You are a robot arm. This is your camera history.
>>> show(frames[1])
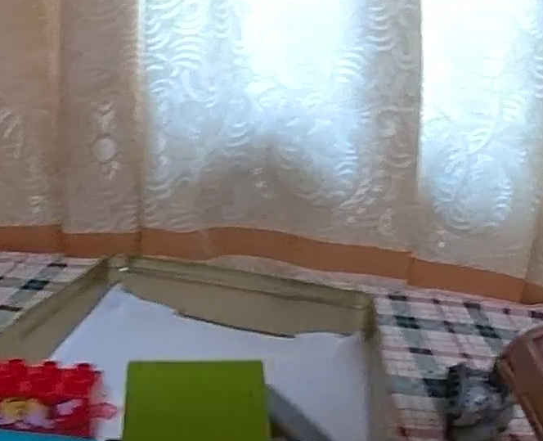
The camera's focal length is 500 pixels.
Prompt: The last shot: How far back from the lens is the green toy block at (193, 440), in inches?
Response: 4

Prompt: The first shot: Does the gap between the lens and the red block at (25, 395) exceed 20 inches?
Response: no

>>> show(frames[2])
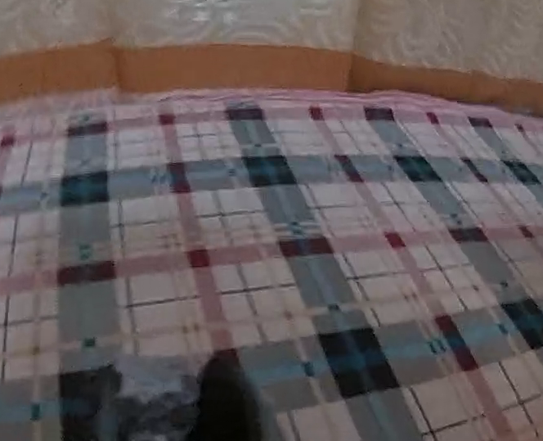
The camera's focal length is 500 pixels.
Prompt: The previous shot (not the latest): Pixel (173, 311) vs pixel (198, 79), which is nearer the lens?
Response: pixel (173, 311)

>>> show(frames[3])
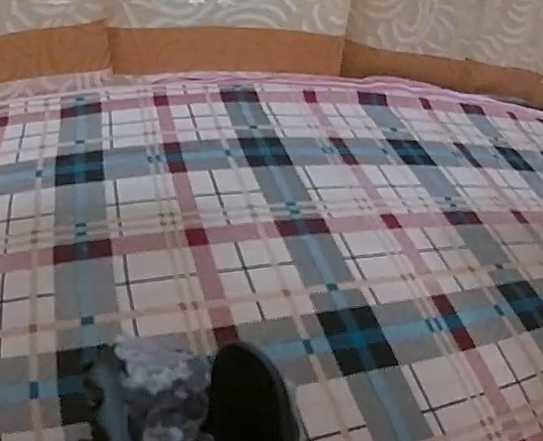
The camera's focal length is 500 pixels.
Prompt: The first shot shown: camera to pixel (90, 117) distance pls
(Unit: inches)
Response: 18

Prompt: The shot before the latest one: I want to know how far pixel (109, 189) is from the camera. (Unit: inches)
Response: 8

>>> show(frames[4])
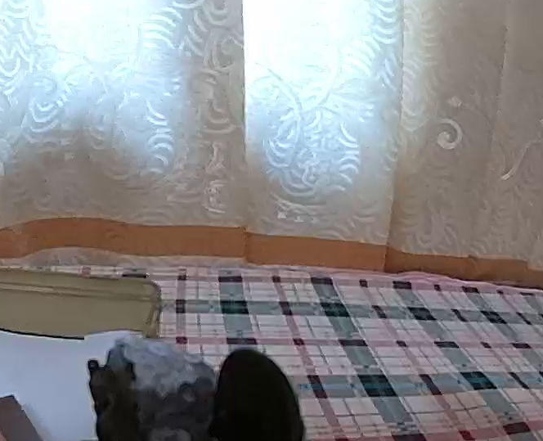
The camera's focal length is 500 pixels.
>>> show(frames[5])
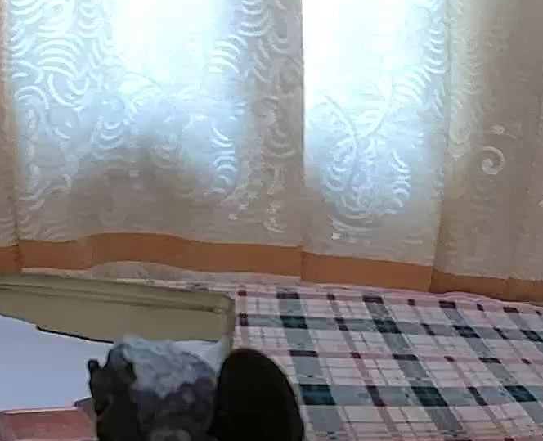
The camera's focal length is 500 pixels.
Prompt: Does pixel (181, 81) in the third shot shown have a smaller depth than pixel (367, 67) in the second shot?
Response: yes

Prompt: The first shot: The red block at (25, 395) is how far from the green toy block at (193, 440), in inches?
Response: 5

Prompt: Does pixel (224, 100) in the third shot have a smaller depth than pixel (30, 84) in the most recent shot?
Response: yes

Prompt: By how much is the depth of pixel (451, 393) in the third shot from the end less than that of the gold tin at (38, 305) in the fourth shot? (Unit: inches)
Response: 6

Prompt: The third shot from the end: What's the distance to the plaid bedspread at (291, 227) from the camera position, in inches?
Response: 8

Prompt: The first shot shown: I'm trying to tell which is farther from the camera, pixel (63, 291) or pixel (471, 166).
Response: pixel (471, 166)

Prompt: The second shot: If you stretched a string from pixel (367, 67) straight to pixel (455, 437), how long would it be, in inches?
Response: 10

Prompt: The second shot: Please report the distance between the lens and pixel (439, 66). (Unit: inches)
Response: 13

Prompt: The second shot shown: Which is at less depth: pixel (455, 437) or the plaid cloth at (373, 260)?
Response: pixel (455, 437)

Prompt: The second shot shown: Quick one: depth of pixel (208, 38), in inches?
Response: 11

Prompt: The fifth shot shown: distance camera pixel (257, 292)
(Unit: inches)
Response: 18

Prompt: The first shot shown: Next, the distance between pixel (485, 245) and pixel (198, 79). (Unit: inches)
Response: 13

